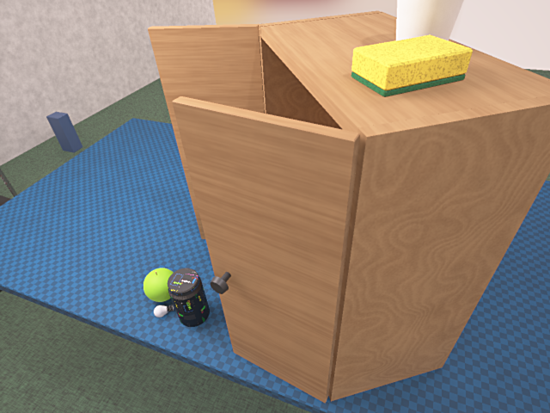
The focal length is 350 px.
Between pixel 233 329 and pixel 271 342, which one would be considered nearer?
pixel 271 342

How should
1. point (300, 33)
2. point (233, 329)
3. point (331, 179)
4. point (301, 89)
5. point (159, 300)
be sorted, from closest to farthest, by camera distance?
point (331, 179)
point (300, 33)
point (233, 329)
point (301, 89)
point (159, 300)

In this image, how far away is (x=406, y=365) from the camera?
59.8cm

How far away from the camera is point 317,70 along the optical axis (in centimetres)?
40.5

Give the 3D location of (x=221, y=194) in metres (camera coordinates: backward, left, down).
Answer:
(-0.406, 0.063, -0.015)

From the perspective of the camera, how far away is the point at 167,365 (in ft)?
5.14

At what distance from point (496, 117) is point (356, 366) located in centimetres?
41.7

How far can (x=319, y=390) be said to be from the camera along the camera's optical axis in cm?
58.9

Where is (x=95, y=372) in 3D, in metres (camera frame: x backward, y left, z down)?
(-1.558, 0.800, 0.738)

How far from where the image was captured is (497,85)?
1.138 feet

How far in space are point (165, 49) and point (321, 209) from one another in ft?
1.54

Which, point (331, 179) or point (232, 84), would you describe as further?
point (232, 84)

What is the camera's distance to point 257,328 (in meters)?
0.57

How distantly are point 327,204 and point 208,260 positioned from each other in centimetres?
60.4

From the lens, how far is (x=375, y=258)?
385 millimetres

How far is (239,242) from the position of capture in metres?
0.45

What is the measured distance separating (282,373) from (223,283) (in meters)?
0.25
